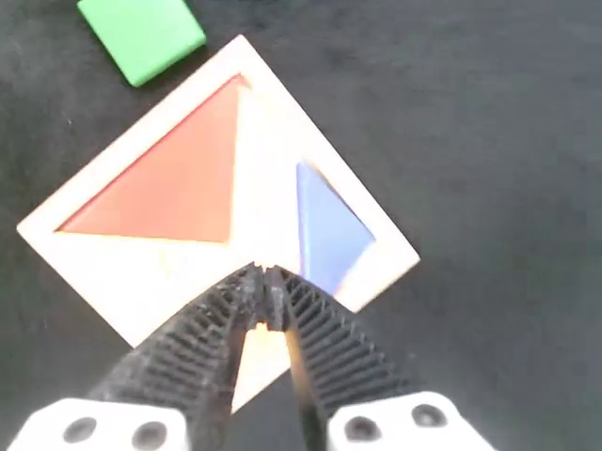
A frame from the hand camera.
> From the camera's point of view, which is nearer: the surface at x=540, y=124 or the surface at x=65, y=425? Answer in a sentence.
That's the surface at x=65, y=425.
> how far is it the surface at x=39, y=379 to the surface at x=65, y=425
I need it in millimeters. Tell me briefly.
Around 143 millimetres, point to point.
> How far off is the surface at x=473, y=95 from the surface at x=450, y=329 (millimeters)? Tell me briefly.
Best guess: 110 millimetres.
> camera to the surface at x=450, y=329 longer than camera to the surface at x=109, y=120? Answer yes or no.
yes
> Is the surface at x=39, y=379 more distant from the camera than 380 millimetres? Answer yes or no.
no
